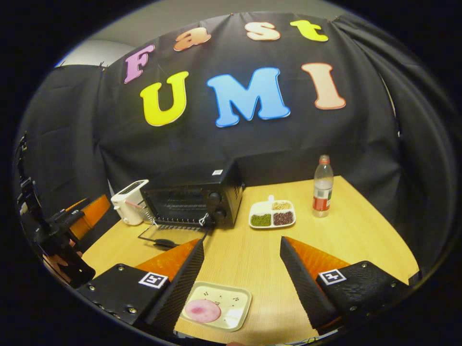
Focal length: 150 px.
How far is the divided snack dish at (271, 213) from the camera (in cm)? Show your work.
True size ≈ 15.9 cm
Edge pixels: (249, 213), (294, 210)
Size in the image = √((294 − 249)² + (213 − 210)²) = 45 px
Distance = focal length × true size / size in the image = 150 × 15.9 / 45 = 53.0 cm
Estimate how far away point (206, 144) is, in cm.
70.0
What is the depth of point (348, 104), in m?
0.53
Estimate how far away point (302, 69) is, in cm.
50.7
